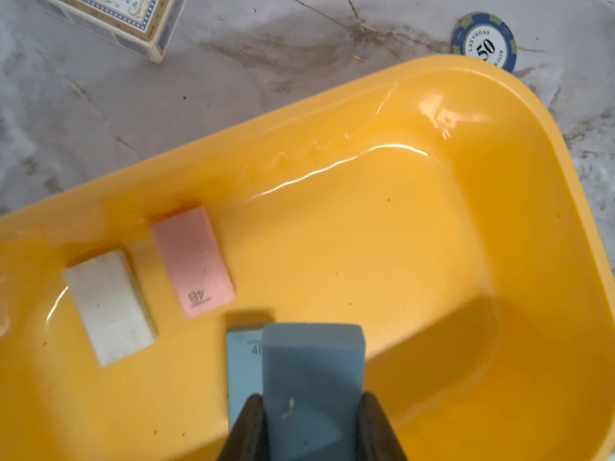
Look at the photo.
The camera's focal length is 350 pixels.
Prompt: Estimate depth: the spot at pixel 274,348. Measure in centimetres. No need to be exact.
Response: It's 8 centimetres away.

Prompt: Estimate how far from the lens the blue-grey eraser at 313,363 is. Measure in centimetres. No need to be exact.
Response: The depth is 8 centimetres.

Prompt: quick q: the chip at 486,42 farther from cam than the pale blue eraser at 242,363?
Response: yes

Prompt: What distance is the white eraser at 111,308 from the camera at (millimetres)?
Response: Approximately 157 millimetres.

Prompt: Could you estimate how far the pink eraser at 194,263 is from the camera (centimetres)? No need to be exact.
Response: About 16 centimetres.

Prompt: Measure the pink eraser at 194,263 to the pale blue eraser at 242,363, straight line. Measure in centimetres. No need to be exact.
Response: Straight line: 5 centimetres.

